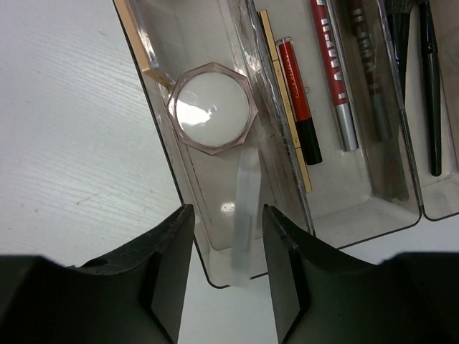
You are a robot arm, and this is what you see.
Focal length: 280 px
sideways move to the round compact located at (212, 109)	Left 11 millimetres.
gripper lateral delta to the red-and-silver tube located at (325, 37)	Right 76 millimetres.
the round compact located at (212, 109) z-depth	206 millimetres.
